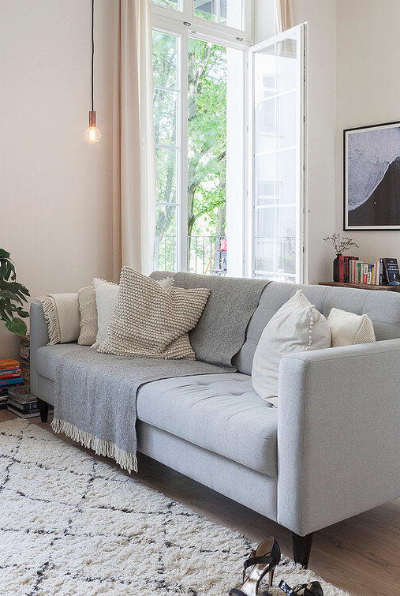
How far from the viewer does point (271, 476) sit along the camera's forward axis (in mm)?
1832

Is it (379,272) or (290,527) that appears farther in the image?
(379,272)

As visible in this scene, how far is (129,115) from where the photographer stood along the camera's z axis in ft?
13.3

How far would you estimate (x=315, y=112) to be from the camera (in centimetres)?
555

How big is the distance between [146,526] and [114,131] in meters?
2.81

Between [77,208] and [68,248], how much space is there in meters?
0.28

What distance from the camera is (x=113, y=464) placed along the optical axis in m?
2.64

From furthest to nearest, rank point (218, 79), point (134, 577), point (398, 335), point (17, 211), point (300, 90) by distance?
point (218, 79) → point (300, 90) → point (17, 211) → point (398, 335) → point (134, 577)

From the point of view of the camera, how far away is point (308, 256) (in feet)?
17.1

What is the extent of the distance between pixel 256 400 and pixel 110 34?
3.03 m

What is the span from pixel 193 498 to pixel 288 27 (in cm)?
417

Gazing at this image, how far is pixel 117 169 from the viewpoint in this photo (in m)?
4.07

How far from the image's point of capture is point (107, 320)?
121 inches

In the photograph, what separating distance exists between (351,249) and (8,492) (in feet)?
13.6

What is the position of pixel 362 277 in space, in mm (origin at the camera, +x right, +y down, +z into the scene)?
(1396, -179, 5300)

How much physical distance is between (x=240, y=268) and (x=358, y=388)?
3.50 m

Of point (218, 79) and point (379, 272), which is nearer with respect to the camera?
point (379, 272)

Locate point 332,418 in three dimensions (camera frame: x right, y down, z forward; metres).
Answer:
(0.38, 0.34, 1.77)

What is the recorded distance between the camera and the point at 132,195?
4.06 meters

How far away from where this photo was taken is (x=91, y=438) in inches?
104

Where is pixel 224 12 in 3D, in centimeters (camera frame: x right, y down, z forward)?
(20, -239, 502)

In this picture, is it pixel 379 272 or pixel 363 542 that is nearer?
pixel 363 542

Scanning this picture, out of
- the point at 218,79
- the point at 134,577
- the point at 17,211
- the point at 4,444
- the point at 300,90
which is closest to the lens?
the point at 134,577
